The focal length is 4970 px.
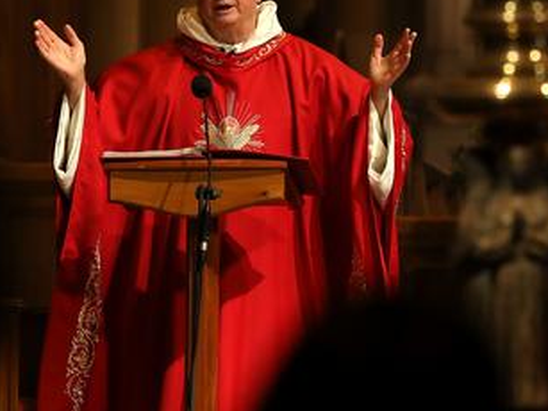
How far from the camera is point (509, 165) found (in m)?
4.92

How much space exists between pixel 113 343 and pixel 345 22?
559 inches

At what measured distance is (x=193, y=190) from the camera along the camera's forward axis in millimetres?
13077

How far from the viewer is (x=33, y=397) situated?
16.4 meters

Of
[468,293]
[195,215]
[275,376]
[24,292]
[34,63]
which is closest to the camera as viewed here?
[275,376]

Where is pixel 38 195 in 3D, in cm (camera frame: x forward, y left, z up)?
(1677, 79, 3)

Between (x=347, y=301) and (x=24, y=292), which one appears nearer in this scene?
(x=347, y=301)

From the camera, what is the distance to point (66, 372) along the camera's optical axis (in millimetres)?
14664

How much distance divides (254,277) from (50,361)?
26.1 inches

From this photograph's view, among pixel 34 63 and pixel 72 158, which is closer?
pixel 72 158

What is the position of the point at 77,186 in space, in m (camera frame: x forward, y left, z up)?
(14.22, 0.56, 0.05)

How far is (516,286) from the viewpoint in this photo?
470 cm

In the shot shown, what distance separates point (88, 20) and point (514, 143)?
1960cm

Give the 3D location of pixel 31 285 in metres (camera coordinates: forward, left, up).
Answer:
(17.43, 0.85, -0.28)

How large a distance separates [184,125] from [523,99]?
9.88 m

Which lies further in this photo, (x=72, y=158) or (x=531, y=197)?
(x=72, y=158)

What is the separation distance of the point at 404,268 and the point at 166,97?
194cm

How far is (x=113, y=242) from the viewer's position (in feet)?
48.3

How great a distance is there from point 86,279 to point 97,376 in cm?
38

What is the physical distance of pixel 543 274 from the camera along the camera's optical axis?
183 inches

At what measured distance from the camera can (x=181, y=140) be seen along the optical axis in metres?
14.7

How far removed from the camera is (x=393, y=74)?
45.6ft

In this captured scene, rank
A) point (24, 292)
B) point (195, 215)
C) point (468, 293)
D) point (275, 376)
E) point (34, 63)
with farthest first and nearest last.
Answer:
point (34, 63) → point (24, 292) → point (195, 215) → point (468, 293) → point (275, 376)
